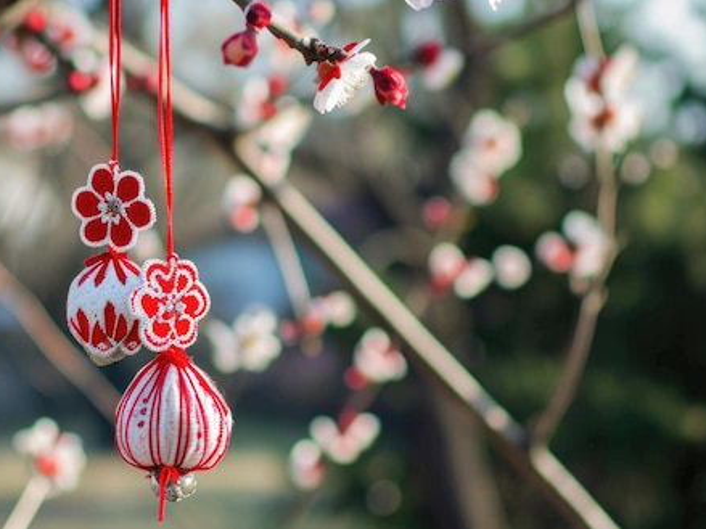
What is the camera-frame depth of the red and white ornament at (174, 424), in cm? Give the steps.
Opposite edges: (178, 348), (161, 521)
Actual span parallel to the image plane ≈ 5.6 cm
Apparent span = √((178 − 161)² + (521 − 348)²) = 174 px
Focal length ≈ 2270 px
Distance = focal length × actual span / apparent span = 2270 × 5.6 / 174 = 73.1 cm
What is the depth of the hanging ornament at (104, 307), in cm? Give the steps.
Opposite edges: (103, 251), (104, 365)
Actual span parallel to the image plane ≈ 3.7 cm
Apparent span = √((104 − 103)² + (365 − 251)²) = 114 px
Distance = focal length × actual span / apparent span = 2270 × 3.7 / 114 = 73.7 cm
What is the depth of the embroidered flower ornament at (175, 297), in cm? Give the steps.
Opposite edges: (171, 255), (171, 348)
Actual span parallel to the image plane ≈ 3.0 cm
Apparent span = 348 − 255 = 93 px
Distance = focal length × actual span / apparent span = 2270 × 3.0 / 93 = 73.2 cm
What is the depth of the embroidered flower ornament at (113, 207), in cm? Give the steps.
Opposite edges: (113, 162), (113, 250)
Actual span parallel to the image plane ≈ 2.9 cm
Apparent span = 250 − 162 = 88 px
Distance = focal length × actual span / apparent span = 2270 × 2.9 / 88 = 74.8 cm
